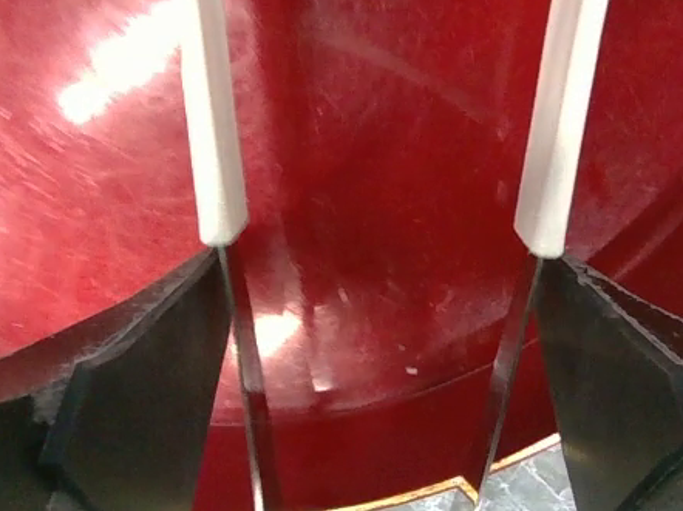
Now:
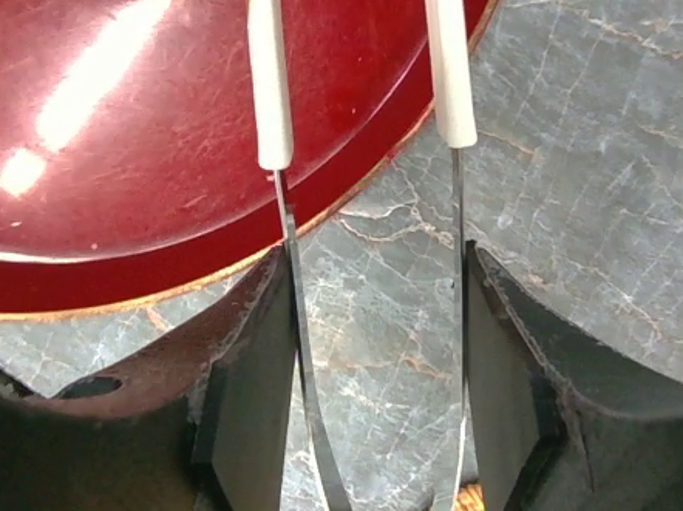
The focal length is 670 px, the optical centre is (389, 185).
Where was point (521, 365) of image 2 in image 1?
on the gripper
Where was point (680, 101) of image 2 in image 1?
out of view
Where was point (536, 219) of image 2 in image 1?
out of view
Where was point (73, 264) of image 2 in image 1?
hidden
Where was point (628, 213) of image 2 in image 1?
out of view
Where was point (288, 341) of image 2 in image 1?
on the gripper
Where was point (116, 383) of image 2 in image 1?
on the gripper
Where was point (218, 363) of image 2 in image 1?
on the gripper
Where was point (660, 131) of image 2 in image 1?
out of view
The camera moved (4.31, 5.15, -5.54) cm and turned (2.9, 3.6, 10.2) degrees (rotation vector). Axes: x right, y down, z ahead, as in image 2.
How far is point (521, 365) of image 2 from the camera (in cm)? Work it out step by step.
In image 1: it moves with the camera, so can't triangulate
Depth ≈ 8.3 cm
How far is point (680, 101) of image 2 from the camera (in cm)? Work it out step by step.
In image 1: out of view, so can't triangulate
Depth ≈ 22.6 cm
